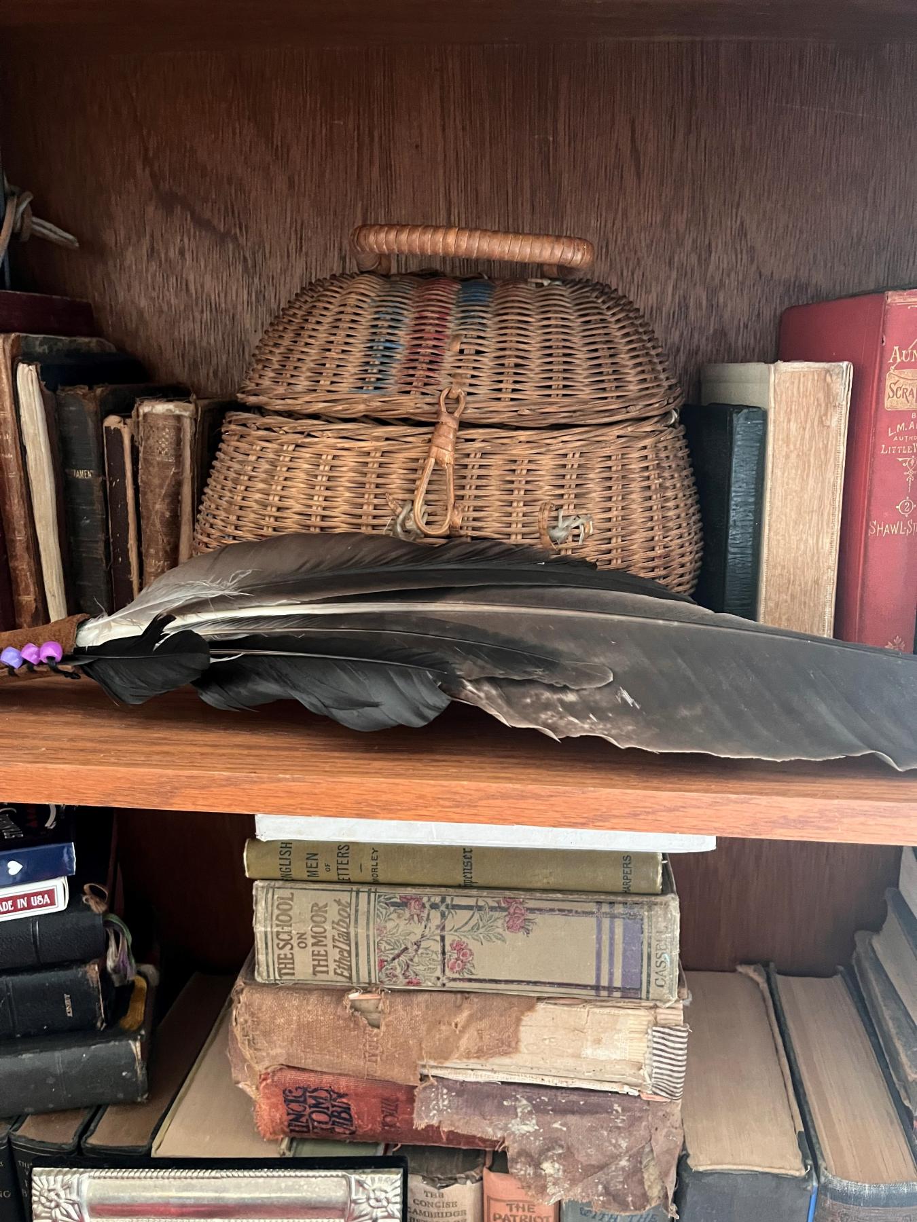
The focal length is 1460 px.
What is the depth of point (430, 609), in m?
0.59
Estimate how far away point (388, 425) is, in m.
0.64
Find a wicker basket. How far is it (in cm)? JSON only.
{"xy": [487, 398], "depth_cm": 63.2}
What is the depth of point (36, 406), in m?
0.68
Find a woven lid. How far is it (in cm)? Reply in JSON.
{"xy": [462, 349], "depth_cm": 63.8}
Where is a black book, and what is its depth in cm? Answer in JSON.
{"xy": [91, 474], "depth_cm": 69.3}
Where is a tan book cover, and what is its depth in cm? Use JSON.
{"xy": [461, 1039], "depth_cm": 67.0}
